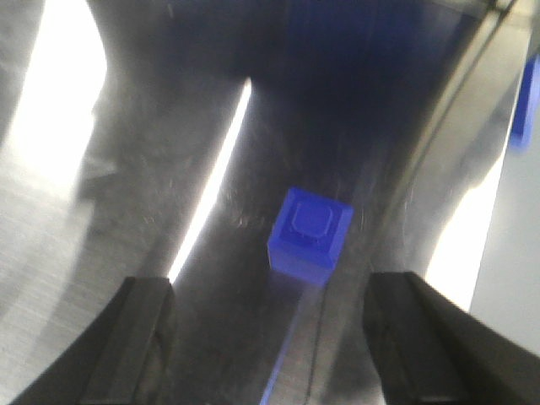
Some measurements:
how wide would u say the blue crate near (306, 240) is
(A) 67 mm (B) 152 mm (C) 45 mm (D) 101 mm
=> C
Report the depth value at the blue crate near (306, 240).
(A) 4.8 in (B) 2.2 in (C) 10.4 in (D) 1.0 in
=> C
